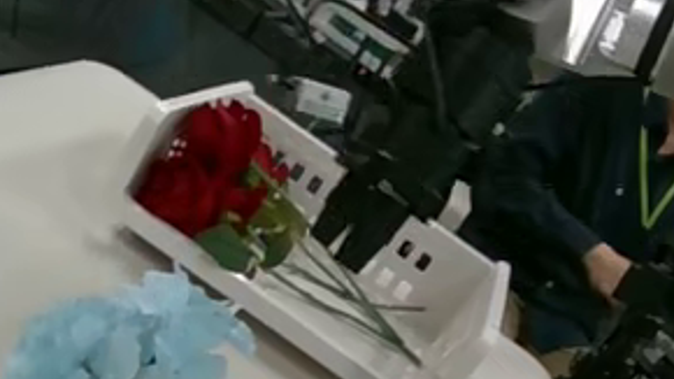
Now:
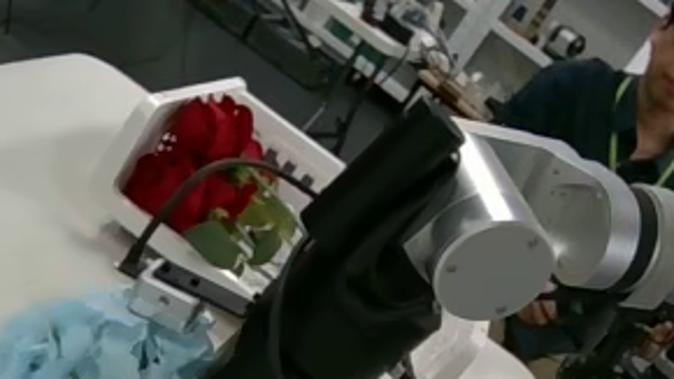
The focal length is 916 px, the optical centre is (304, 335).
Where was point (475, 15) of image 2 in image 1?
hidden
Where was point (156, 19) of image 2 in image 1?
[161, 20]
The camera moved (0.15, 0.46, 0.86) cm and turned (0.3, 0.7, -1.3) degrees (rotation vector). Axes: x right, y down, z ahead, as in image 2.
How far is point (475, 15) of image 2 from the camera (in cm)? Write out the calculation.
Same point in image 1: hidden, so can't triangulate
Depth ≈ 576.3 cm
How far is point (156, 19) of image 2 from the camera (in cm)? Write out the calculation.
Same point in image 1: (161, 20)
Lens distortion: small
With the camera's turn undone = (161, 20) rotated by (-0.3, -0.7, 1.3) degrees = (157, 21)
Parallax in y = 21 − 19 = 2 px, too small to triangulate
Depth ≈ 432.8 cm
